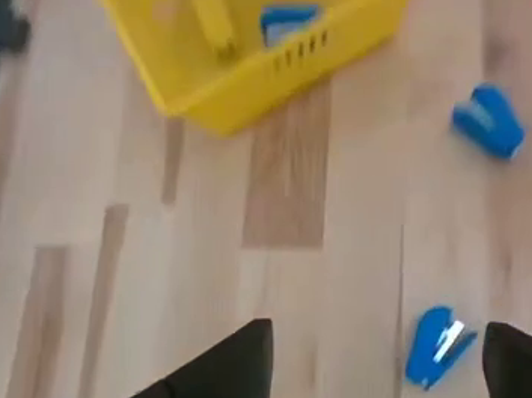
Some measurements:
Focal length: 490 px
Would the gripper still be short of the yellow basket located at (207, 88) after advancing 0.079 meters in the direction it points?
yep
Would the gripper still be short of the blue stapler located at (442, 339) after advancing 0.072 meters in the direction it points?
yep
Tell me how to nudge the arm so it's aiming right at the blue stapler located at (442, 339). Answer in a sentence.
Pointing the fingers straight at the blue stapler located at (442, 339) calls for a shift of 0.041 meters right and 0.064 meters down.
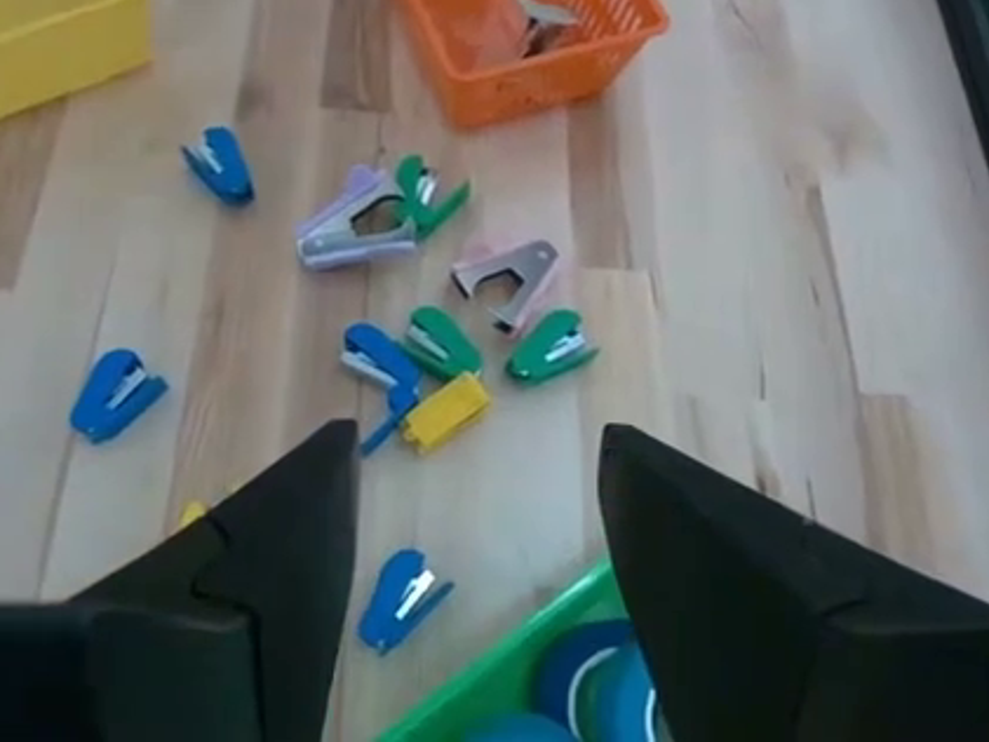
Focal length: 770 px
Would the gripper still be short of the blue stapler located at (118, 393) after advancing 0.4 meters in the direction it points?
nope
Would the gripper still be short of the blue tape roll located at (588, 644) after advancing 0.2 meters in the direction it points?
nope
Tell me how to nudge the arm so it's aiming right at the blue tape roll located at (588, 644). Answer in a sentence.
Pointing the fingers straight at the blue tape roll located at (588, 644) calls for a shift of 0.055 meters right and 0.153 meters down.
